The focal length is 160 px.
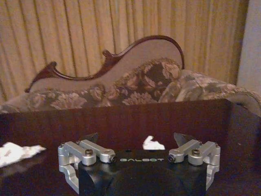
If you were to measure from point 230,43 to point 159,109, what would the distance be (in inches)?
88.70

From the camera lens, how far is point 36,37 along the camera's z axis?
2.031 meters

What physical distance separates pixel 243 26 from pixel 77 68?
229.1 cm

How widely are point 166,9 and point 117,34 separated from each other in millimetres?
691

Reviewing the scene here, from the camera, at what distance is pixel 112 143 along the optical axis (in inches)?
13.65

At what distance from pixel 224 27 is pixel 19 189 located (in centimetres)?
259.3

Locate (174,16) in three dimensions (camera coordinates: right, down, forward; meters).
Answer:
(0.592, -1.064, 2.037)

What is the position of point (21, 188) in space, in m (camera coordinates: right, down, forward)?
(-0.167, 0.140, 0.247)

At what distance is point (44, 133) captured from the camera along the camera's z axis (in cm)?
40.2

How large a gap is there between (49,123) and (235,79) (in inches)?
102.81

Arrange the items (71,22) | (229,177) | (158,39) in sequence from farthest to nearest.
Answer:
(71,22) → (158,39) → (229,177)

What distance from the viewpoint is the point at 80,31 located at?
6.665 ft

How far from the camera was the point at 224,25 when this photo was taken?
2.092 metres

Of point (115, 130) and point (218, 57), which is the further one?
point (218, 57)

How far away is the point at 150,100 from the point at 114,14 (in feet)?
4.146

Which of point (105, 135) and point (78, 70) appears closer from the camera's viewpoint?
point (105, 135)

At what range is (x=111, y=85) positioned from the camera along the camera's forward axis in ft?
5.135

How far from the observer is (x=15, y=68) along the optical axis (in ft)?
7.030

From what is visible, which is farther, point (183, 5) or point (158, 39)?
point (183, 5)

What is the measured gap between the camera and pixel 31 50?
2081mm

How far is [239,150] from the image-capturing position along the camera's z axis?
11.89 inches

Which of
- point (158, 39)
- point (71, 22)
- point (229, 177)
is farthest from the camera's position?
point (71, 22)

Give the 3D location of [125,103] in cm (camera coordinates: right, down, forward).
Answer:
(-2.9, 4.0, 141.8)
